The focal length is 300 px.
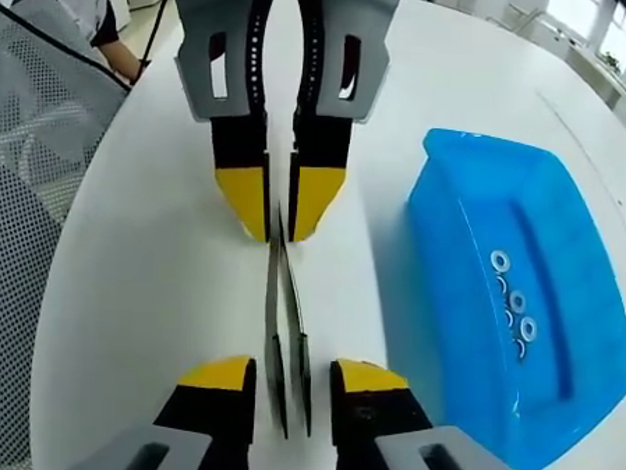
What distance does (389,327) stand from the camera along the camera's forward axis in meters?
0.138

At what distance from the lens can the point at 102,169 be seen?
172mm

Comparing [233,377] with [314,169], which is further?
[314,169]

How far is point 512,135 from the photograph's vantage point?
24.7 cm

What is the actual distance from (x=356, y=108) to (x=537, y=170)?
151mm

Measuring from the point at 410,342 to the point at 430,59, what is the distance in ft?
1.157

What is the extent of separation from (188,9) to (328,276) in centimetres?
13.6

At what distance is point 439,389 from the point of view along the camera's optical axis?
122 mm

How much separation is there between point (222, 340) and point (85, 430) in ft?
0.304

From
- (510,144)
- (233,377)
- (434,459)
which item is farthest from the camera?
(510,144)

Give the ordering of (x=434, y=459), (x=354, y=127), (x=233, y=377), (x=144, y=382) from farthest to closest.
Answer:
(x=354, y=127)
(x=144, y=382)
(x=233, y=377)
(x=434, y=459)

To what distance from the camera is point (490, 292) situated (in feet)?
0.315

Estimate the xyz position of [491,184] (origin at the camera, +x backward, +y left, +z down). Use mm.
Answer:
(-172, -121, -33)

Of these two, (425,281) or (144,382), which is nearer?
(144,382)

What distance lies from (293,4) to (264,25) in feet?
1.458

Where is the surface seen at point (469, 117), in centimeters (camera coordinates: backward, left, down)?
(-24.9, -15.7, -11.5)

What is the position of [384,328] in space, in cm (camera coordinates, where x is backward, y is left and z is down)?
(-13.8, -3.5, 4.6)

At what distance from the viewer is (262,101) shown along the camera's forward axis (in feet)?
0.348

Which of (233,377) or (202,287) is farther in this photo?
(202,287)

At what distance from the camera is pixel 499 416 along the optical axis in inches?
3.00

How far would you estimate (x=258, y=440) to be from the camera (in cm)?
10.5

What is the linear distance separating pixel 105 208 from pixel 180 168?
5.8 centimetres

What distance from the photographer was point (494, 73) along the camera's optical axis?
339 mm
